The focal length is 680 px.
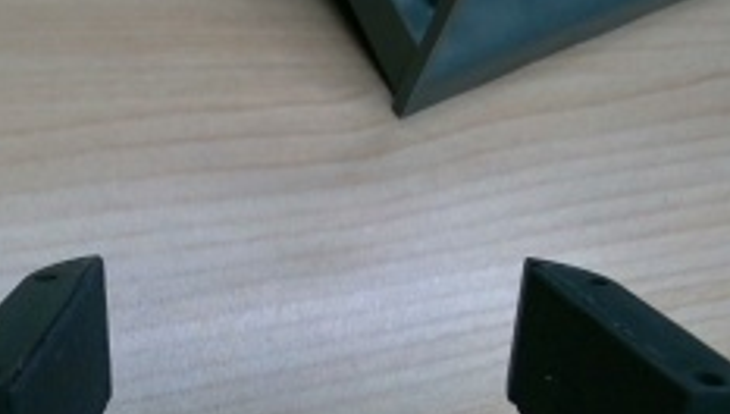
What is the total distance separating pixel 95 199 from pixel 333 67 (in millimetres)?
78

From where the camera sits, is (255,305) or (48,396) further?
(255,305)

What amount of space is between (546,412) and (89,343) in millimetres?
64

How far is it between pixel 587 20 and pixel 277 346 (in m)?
0.138

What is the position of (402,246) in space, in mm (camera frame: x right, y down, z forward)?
(8, 10, 167)

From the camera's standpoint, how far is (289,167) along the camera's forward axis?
0.169 m

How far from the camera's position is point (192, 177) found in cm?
15.9

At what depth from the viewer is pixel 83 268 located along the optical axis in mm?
87

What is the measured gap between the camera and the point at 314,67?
19.1 cm

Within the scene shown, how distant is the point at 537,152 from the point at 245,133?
8.2cm

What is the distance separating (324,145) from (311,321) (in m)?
0.049

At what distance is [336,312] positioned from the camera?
0.498 ft

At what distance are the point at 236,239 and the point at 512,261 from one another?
0.069 meters

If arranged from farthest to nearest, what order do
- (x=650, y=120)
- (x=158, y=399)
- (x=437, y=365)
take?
1. (x=650, y=120)
2. (x=437, y=365)
3. (x=158, y=399)

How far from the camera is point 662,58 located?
242mm

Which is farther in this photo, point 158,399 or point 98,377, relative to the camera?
point 158,399

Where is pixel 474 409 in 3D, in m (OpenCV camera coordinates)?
(0.023, 0.044, 0.150)

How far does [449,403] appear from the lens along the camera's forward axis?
0.488 feet

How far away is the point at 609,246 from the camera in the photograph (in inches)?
7.44

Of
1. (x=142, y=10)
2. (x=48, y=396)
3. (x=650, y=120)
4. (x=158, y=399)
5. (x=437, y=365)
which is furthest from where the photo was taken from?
(x=650, y=120)

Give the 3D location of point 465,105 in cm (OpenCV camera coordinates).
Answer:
(2.7, -2.8, 20.1)

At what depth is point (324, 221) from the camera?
164mm

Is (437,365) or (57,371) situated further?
(437,365)
